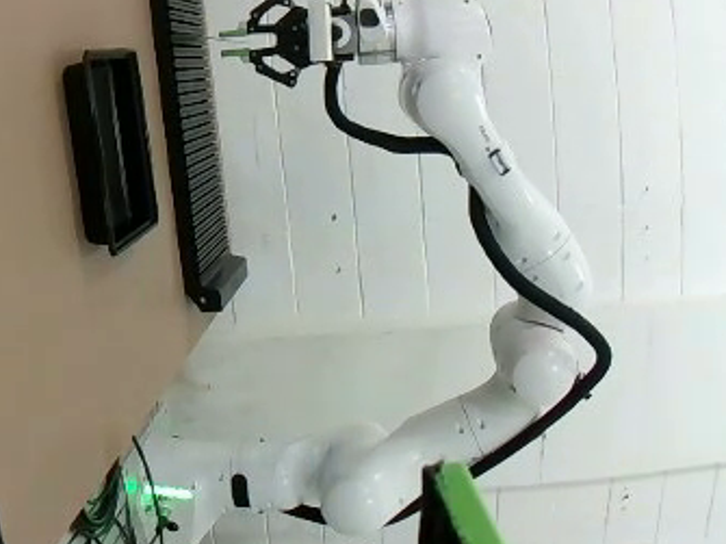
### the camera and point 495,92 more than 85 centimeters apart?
yes

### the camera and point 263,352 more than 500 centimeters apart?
no

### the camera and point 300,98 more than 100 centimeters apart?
yes

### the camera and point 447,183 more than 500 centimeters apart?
no

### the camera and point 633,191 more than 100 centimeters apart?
yes

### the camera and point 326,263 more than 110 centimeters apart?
yes

